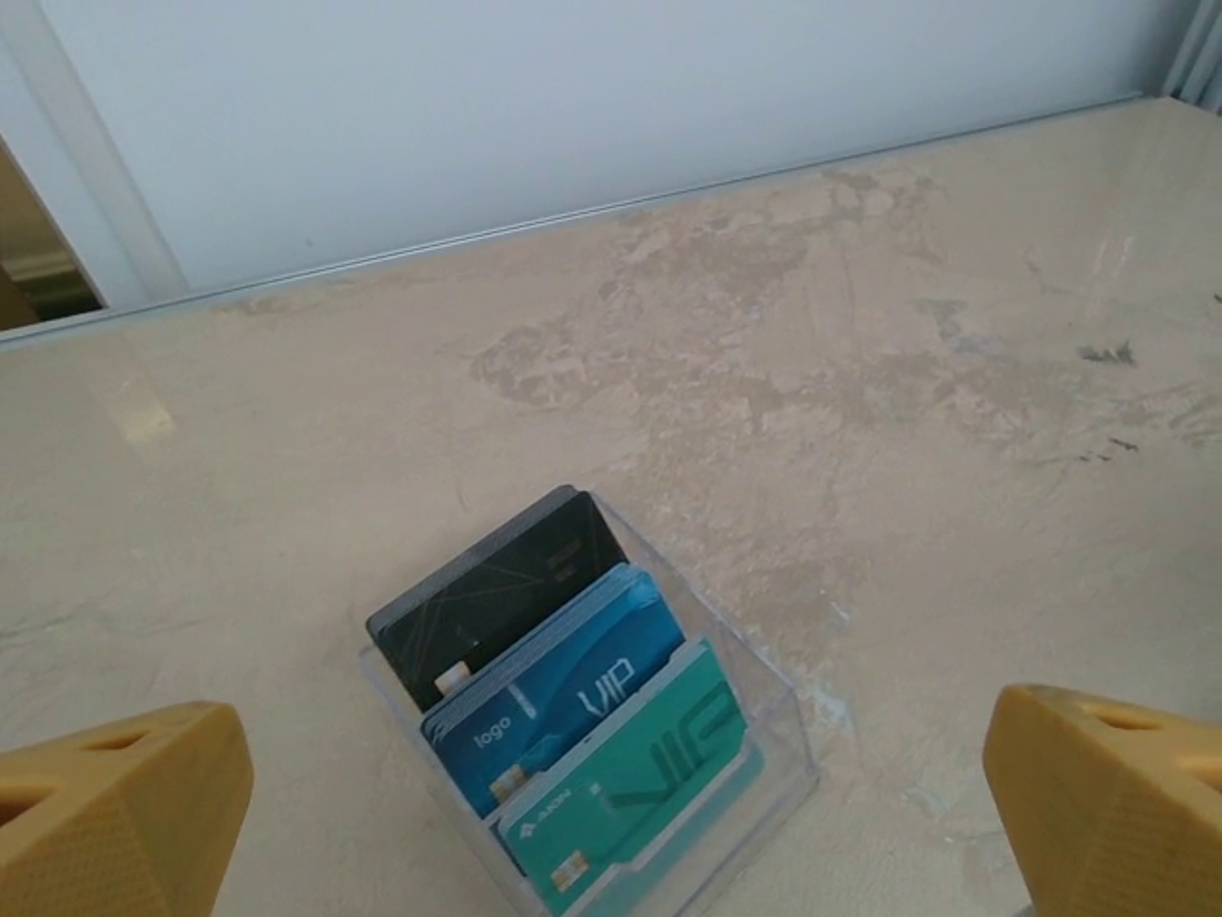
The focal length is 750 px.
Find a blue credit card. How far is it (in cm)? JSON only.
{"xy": [531, 705], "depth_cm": 23.2}
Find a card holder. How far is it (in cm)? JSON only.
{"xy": [673, 870], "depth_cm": 24.0}
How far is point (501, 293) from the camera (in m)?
0.498
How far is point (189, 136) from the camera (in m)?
0.534
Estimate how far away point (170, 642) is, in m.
0.321
